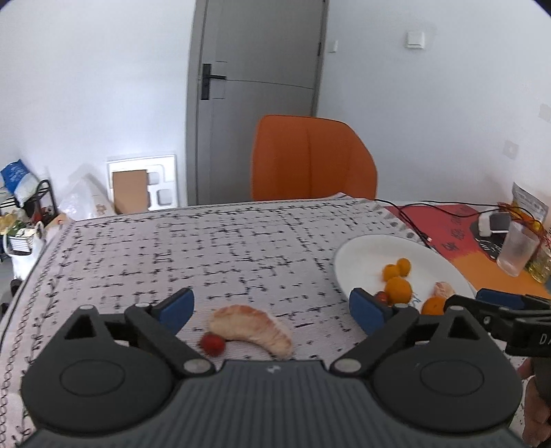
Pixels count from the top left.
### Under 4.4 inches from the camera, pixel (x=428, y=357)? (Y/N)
Y

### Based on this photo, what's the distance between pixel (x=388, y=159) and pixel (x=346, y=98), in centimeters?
Around 49.9 centimeters

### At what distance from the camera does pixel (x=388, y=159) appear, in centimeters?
Around 112.7 centimeters

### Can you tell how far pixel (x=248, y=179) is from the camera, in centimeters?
Around 175.5 centimeters

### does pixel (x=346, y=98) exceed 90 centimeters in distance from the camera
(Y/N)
Y

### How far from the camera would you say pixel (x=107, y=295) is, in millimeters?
Around 255 millimeters

